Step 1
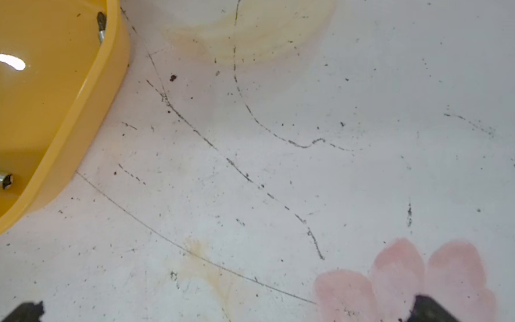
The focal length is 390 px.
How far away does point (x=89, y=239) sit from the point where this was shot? 24.4 centimetres
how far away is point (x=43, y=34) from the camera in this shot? 24.3 centimetres
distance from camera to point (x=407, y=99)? 25.4 centimetres
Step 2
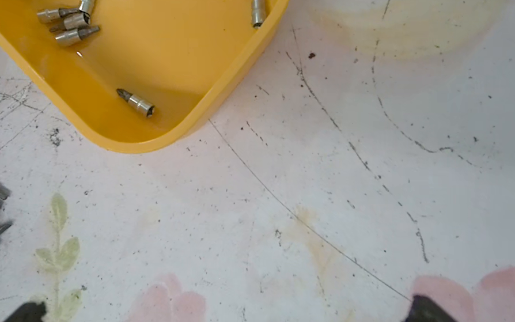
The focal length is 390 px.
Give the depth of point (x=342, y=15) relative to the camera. 26.9 centimetres
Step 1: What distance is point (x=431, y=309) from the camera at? 9.7 centimetres
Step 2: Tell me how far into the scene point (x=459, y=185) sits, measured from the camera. 25.9 centimetres
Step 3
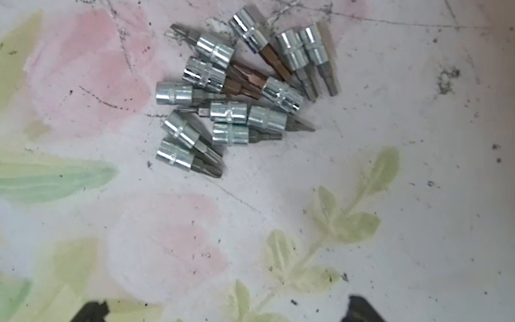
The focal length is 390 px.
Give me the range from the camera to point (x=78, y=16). 17.8 centimetres
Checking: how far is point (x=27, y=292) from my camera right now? 20.9 centimetres
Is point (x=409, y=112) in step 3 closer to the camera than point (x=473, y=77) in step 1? Yes
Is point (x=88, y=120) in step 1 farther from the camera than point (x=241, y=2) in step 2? No
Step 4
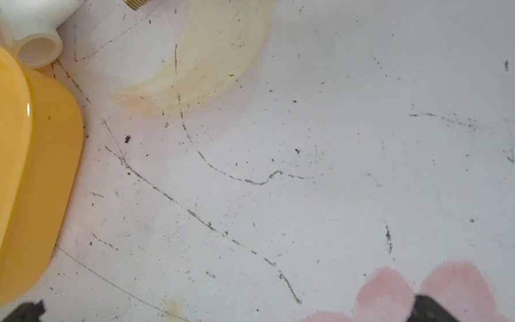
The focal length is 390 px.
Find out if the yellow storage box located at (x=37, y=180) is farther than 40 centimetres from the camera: No
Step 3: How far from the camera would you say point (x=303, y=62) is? 17.8 centimetres
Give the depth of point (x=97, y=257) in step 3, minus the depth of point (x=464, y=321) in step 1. -4.5 centimetres
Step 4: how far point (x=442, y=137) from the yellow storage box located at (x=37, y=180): 22.2 centimetres
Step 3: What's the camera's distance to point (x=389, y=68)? 19.0 centimetres
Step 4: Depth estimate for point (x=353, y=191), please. 22.5 centimetres
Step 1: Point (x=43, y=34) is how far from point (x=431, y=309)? 26.0 centimetres
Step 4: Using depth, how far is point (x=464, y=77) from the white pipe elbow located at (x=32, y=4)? 26.5 centimetres
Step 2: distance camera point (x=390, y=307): 26.1 centimetres
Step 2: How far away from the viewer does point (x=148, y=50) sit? 27.8 centimetres
